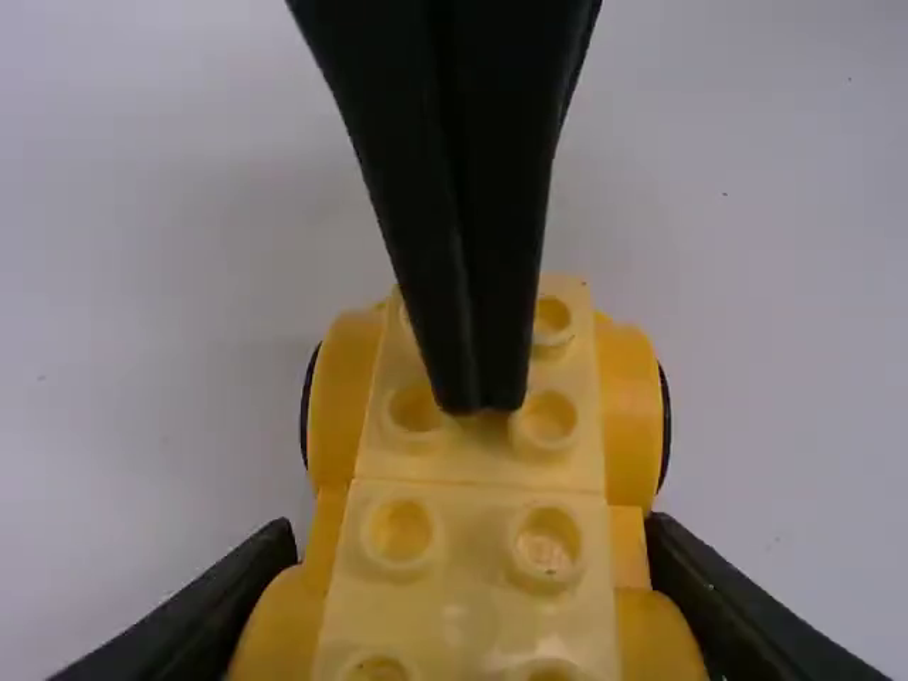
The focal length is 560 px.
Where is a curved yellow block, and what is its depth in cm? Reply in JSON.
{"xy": [629, 365], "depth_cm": 8.9}
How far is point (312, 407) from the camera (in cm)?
8.9
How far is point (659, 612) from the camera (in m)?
0.070
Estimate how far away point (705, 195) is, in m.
0.162
